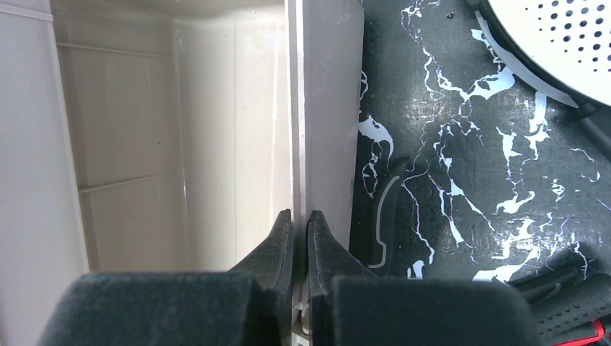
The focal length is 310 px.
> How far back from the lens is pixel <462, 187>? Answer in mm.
212
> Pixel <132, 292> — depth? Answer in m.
0.033
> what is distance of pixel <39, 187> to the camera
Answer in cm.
18.1
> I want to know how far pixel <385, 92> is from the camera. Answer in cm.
22.1
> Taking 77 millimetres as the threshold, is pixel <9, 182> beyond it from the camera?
Yes.
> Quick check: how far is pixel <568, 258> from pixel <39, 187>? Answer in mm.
323
